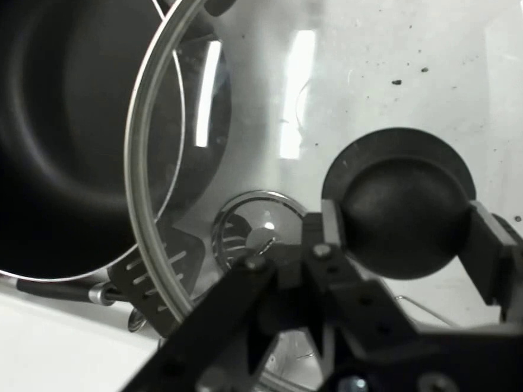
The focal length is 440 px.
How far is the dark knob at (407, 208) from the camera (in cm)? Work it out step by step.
Physical span ≈ 5.8 cm
Opposite edges: (370, 133), (438, 270)
Apparent span = √((438 - 370)² + (270 - 133)²) = 153 px
Distance = focal length · physical span / apparent span = 440 · 5.8 / 153 = 16.7 cm
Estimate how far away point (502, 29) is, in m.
0.32
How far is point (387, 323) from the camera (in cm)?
9.0
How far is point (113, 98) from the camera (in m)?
0.37
